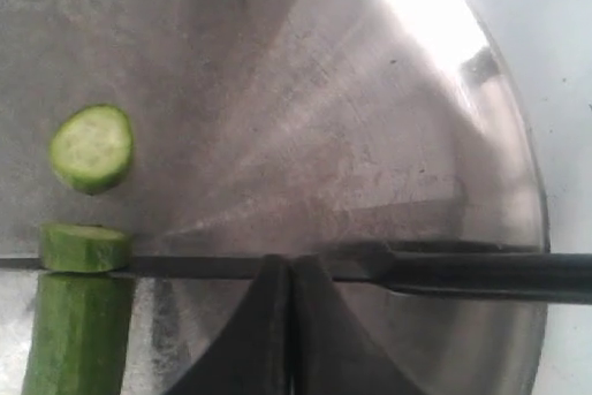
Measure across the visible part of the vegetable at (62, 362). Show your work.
Actual span ≈ 2.2 cm
Edge pixels: (29, 356), (123, 374)
Span in pixels = √((123 - 29)² + (374 - 356)²) = 96 px
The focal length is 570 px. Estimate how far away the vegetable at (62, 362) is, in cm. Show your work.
Distance from the camera = focal length × actual span / span in pixels = 570 × 2.2 / 96 = 13.1 cm
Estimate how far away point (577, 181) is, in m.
0.217
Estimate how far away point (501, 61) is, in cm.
21.3
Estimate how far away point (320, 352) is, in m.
0.080
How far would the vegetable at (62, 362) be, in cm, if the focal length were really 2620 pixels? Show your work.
Distance from the camera = focal length × actual span / span in pixels = 2620 × 2.2 / 96 = 60.0 cm
